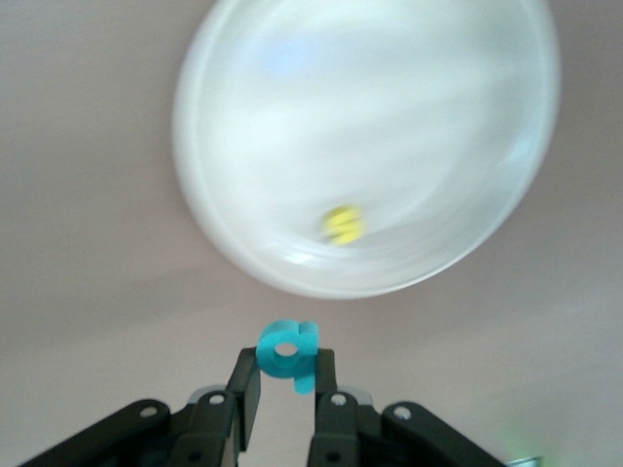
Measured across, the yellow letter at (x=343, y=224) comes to 2.7 cm.
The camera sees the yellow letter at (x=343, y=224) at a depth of 24.1 cm.
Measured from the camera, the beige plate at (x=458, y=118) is 22.1 cm away.
